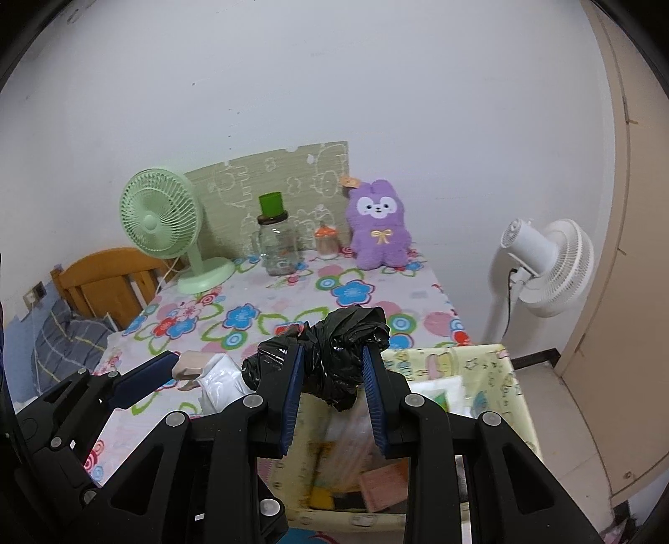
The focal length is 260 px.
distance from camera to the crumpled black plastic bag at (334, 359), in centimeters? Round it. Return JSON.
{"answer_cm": 12}
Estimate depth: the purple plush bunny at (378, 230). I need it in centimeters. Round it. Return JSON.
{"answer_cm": 55}
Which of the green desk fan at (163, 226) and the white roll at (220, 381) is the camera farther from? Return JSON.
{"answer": "green desk fan"}
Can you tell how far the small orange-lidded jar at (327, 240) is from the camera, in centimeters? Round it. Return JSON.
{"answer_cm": 61}
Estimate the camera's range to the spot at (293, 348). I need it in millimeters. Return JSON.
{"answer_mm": 114}
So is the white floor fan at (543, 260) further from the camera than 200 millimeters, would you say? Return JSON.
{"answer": true}
